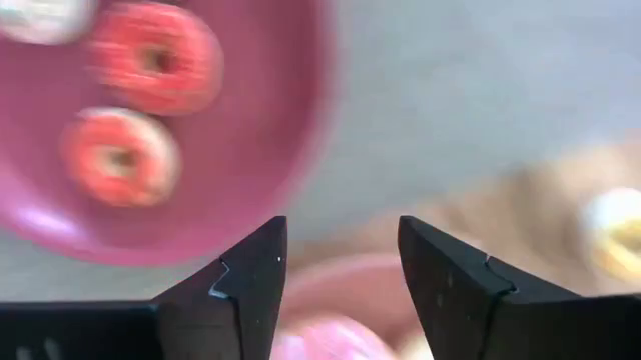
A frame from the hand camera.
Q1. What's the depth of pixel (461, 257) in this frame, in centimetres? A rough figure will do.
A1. ~8 cm

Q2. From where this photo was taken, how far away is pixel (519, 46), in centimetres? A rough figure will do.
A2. ~17 cm

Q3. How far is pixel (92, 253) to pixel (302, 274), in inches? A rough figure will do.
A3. ~4 in

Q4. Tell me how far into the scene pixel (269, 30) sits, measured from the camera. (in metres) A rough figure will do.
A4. ~0.16 m

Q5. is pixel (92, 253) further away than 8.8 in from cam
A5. nope

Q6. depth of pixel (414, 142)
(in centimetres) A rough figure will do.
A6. ~18 cm

